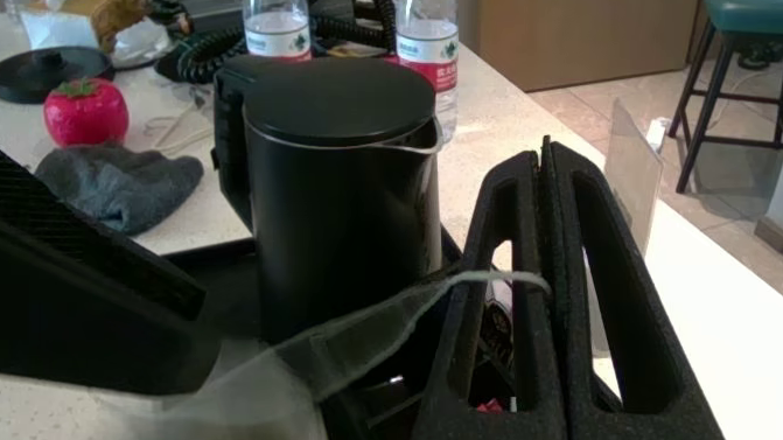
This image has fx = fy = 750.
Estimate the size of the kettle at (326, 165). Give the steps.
Physical size ≈ 17.0 cm
Edge pixels: (326, 59), (328, 319)
Size in pixels = √((328 − 326)² + (319 − 59)²) = 260 px
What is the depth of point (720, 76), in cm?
206.9
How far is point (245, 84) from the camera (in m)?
0.500
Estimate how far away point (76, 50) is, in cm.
94.3
